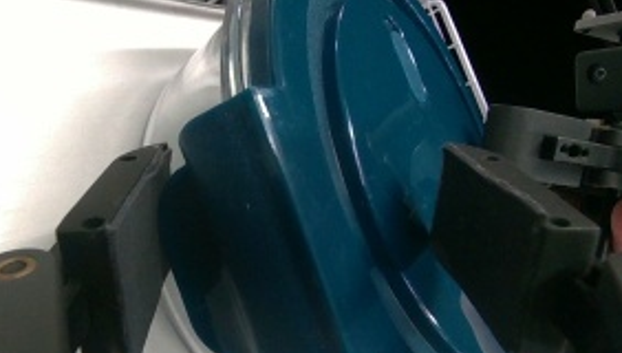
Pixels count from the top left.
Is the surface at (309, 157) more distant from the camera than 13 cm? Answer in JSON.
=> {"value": false}
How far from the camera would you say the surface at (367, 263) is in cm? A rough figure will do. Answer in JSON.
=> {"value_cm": 8}
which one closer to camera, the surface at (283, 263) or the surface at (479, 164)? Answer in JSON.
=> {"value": "surface at (283, 263)"}
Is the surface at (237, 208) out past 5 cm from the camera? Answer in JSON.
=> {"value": true}
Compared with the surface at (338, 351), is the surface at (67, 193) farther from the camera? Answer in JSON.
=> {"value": true}
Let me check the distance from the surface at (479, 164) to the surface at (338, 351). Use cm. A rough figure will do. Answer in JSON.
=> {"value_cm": 4}
